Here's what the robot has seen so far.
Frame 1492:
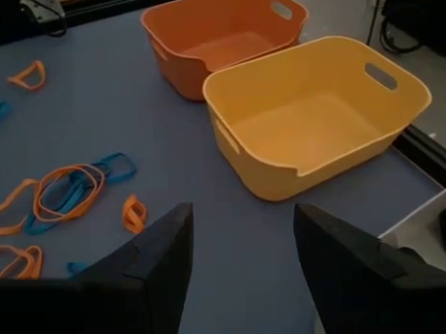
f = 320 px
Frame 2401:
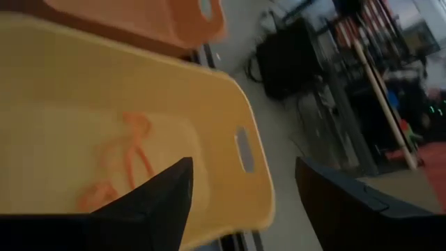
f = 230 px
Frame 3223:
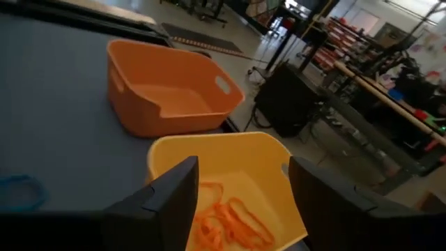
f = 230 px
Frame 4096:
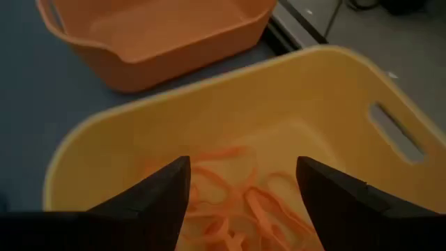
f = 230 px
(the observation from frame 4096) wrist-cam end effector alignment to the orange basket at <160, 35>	Left: 8.4cm and up: 6.3cm
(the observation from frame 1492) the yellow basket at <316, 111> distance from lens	40.2cm
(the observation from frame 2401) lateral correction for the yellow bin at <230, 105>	Left: 0.5cm
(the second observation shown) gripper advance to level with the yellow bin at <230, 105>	13.9cm
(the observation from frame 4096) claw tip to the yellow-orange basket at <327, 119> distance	12.1cm
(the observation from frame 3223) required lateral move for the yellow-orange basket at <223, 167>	Left
